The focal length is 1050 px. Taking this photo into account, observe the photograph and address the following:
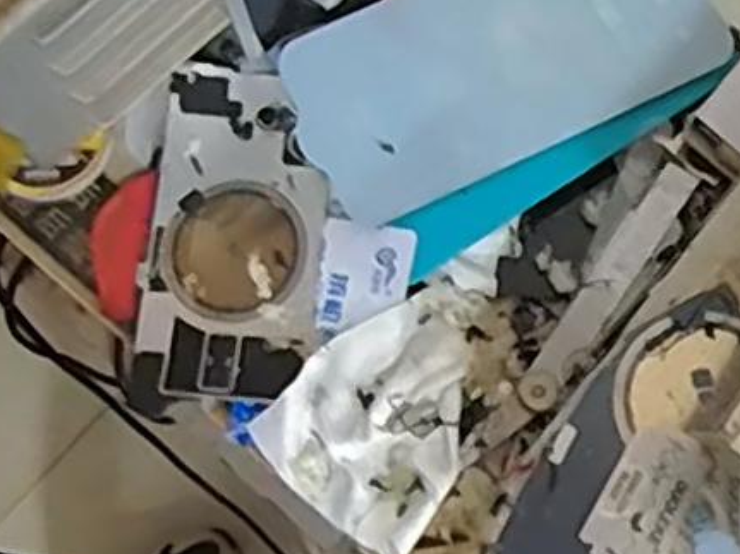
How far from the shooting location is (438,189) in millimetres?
382

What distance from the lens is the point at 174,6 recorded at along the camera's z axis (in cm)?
33.8

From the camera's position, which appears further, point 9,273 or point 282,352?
point 9,273

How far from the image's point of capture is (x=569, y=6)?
39.3 cm

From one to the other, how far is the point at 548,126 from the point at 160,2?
145mm

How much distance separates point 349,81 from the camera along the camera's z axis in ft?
1.27

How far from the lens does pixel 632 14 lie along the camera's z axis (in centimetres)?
39.1

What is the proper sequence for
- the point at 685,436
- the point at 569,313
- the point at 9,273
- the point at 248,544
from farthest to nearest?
the point at 248,544, the point at 9,273, the point at 569,313, the point at 685,436

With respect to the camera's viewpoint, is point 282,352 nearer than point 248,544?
Yes

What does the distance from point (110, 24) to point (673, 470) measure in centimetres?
21.0

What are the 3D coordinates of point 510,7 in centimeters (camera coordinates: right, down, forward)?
(5.4, -10.3, 39.3)

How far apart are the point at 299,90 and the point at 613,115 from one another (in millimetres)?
118

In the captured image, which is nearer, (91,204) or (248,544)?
(91,204)

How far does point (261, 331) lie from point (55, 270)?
83 millimetres

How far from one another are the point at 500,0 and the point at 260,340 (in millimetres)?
157

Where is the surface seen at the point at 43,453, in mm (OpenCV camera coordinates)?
(-443, 240, 1472)

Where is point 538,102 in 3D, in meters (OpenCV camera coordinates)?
(0.063, -0.065, 0.385)

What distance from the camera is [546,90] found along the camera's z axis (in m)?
0.39

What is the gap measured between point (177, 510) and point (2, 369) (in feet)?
1.08

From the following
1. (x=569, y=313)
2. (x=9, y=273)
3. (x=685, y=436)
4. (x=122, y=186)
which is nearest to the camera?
(x=685, y=436)

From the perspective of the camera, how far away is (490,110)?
38.4 centimetres

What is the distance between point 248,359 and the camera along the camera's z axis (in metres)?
0.38

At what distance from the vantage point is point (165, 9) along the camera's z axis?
335 mm
